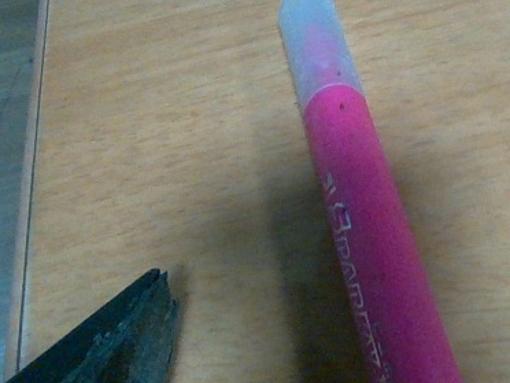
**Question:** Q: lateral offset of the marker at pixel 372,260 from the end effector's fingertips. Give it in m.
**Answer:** left 0.003 m

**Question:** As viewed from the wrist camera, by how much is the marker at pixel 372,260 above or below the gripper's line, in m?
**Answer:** up 0.012 m

